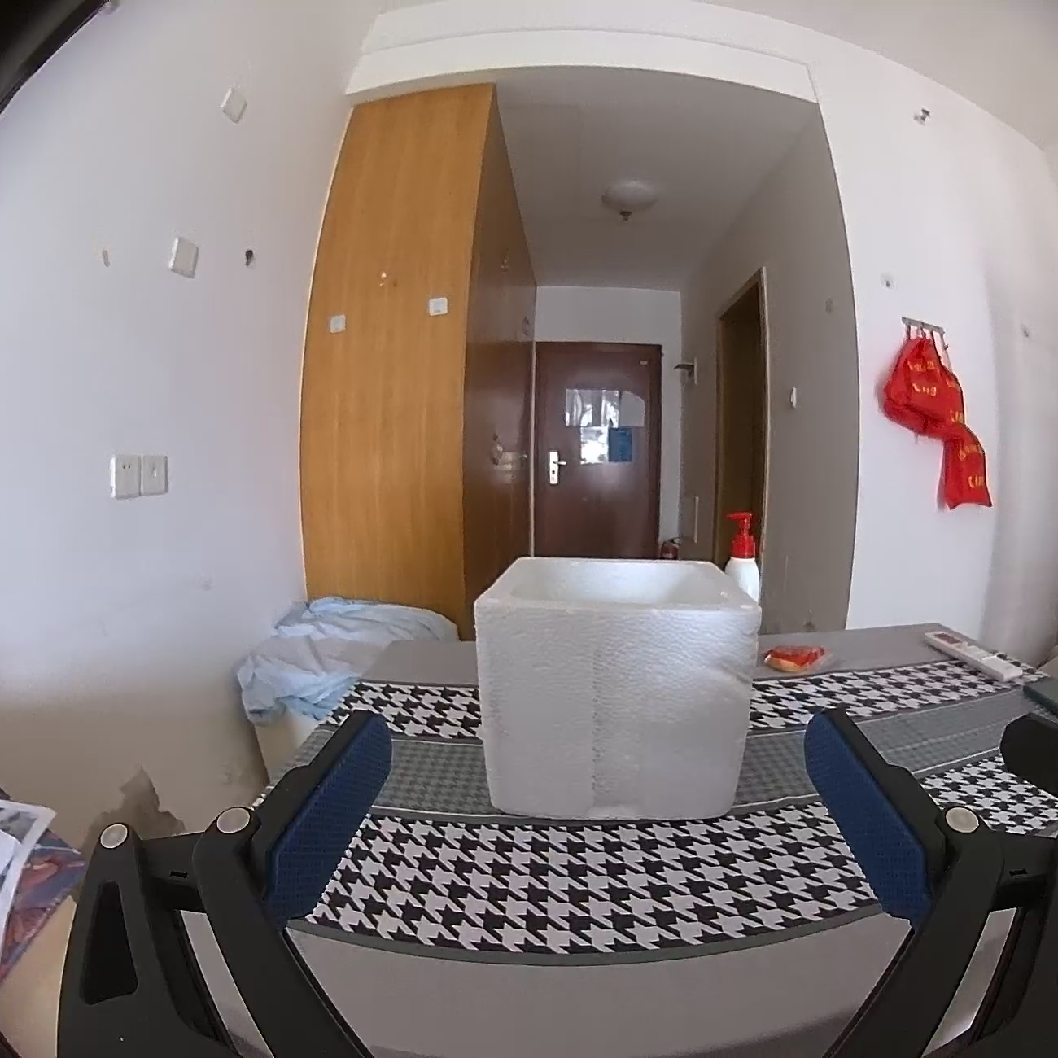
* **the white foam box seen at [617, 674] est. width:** 17 centimeters
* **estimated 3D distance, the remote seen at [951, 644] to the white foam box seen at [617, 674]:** 61 centimeters
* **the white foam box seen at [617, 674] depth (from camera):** 30 centimeters
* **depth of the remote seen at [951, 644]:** 61 centimeters
